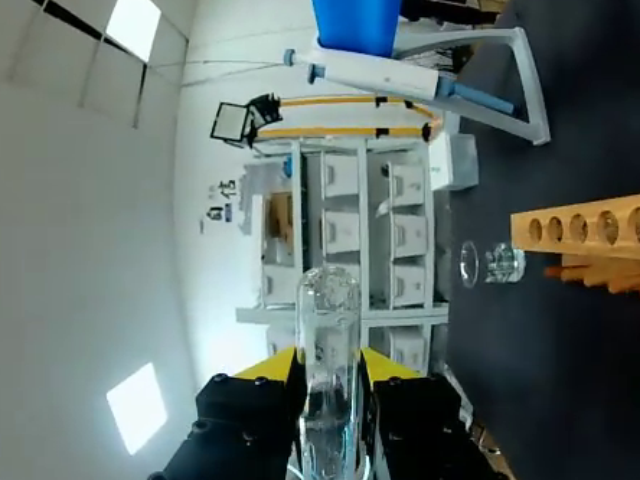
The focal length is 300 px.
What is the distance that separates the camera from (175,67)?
236.6 cm

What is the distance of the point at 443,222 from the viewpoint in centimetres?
201.4

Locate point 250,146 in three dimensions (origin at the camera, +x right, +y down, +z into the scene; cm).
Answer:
(-43.2, -57.5, 177.8)

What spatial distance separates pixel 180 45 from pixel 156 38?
447mm

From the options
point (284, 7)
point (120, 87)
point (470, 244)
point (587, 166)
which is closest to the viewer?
point (587, 166)

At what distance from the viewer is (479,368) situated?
49.5 centimetres

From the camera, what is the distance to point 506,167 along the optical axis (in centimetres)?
39.8

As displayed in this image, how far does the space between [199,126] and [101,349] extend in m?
2.05

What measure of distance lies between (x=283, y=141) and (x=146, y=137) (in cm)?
124.8

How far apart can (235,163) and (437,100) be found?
7.889 feet

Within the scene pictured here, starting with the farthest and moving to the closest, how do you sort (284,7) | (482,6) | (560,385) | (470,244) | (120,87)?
(284,7) → (120,87) → (482,6) → (470,244) → (560,385)

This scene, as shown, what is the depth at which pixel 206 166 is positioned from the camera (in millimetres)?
2522

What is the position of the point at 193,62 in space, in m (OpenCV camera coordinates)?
(-1.275, -1.765, 2.479)

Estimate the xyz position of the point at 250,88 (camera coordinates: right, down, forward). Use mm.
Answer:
(-630, -1343, 2422)

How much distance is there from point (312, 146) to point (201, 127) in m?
1.14

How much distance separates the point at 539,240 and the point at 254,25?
3.15 metres

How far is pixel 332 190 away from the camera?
187.4 cm

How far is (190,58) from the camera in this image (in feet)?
8.22

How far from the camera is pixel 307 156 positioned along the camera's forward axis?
2.33m

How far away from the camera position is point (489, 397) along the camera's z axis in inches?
16.93

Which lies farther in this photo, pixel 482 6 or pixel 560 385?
pixel 482 6

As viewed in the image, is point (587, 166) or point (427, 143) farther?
point (427, 143)
